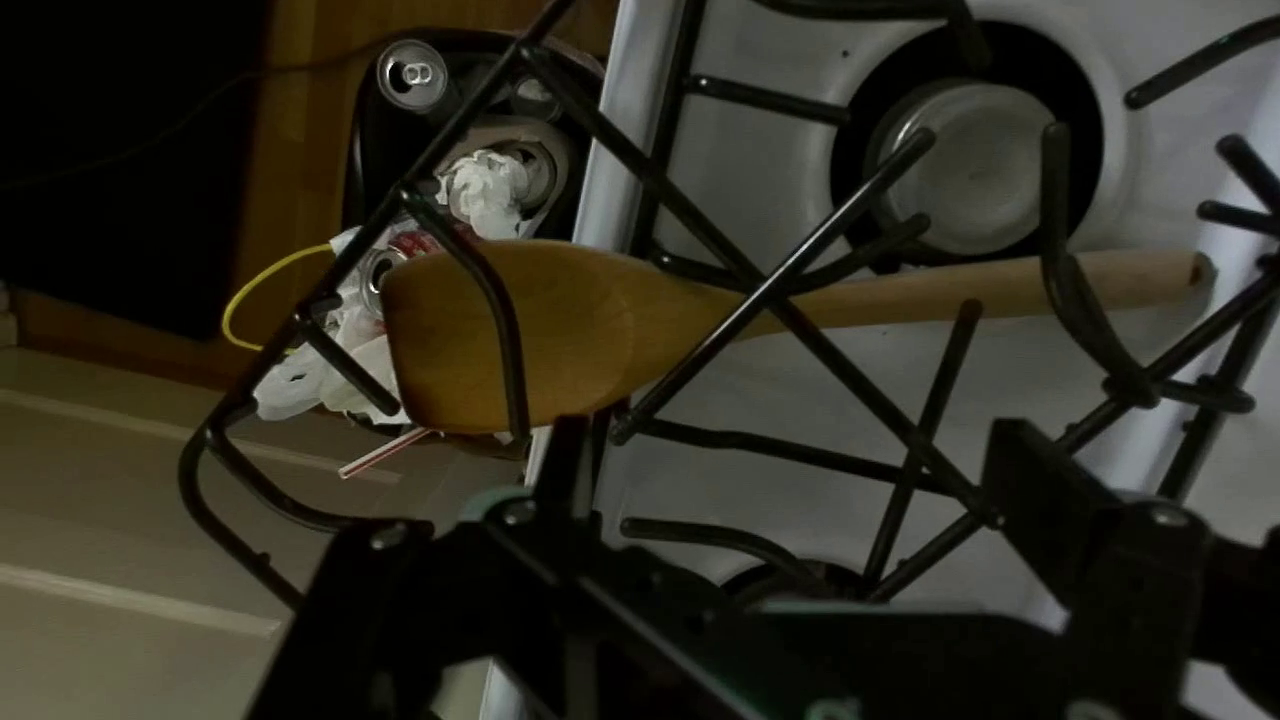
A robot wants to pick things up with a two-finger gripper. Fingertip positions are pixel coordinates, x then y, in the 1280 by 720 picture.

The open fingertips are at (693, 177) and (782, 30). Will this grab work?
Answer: Yes

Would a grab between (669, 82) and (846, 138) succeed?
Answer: No

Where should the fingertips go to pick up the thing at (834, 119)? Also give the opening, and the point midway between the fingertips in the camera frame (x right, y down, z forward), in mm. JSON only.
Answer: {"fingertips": [[748, 151], [769, 67]], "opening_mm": 28, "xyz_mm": [40, -88, 255]}

